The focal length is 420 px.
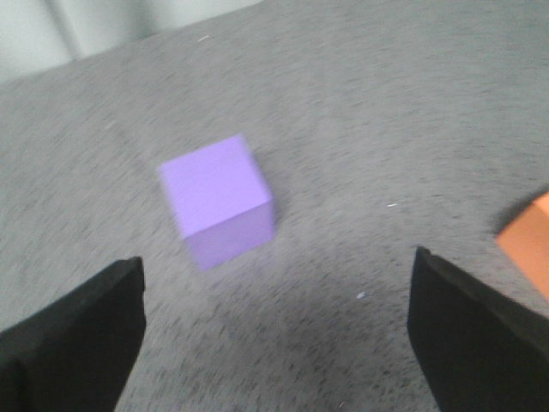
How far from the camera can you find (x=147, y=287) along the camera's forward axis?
1.027ft

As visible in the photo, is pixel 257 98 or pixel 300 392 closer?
pixel 300 392

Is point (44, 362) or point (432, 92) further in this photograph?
point (432, 92)

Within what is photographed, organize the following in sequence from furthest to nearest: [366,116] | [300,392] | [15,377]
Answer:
[366,116] → [300,392] → [15,377]

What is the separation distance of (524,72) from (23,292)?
473 millimetres

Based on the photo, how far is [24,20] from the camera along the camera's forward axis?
0.396 metres

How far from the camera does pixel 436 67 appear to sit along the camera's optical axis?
415 mm

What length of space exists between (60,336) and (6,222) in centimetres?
33.5

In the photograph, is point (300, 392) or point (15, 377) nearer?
point (15, 377)

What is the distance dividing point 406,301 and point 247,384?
12.2cm

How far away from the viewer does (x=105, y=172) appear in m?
0.372

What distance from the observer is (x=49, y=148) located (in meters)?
0.390

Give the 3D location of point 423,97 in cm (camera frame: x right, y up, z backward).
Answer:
(13.9, 8.4, -39.6)

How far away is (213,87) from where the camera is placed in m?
0.418

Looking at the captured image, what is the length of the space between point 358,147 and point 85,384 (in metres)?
0.320

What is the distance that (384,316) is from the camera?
0.292m

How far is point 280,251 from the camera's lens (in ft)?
1.058

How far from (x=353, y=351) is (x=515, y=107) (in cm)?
26.4

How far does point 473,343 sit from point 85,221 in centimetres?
32.8

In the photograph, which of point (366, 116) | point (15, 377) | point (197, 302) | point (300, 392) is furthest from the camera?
point (366, 116)

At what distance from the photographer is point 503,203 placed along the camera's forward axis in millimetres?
333

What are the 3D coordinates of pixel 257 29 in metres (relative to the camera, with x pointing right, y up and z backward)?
(-0.019, 0.171, -0.460)

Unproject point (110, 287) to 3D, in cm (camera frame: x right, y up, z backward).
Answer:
(-3.4, -2.1, -8.8)
